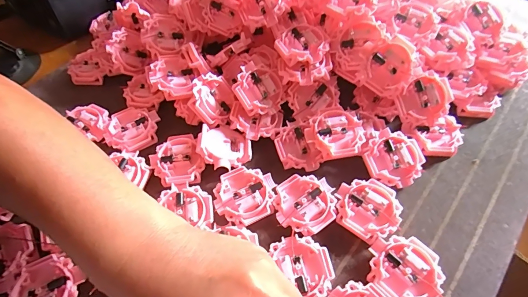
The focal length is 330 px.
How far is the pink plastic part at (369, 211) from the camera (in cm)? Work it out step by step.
Opposite edges: (337, 208), (402, 208)
Physical size: about 5.7 cm
Size in the image = 402 - 337 = 65 px
Depth = focal length * physical size / size in the image = 330 * 5.7 / 65 = 28.9 cm
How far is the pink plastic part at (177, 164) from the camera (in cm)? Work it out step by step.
Opposite edges: (149, 161), (204, 161)
Physical size: about 5.2 cm
Size in the image = 204 - 149 = 55 px
Depth = focal length * physical size / size in the image = 330 * 5.2 / 55 = 31.2 cm
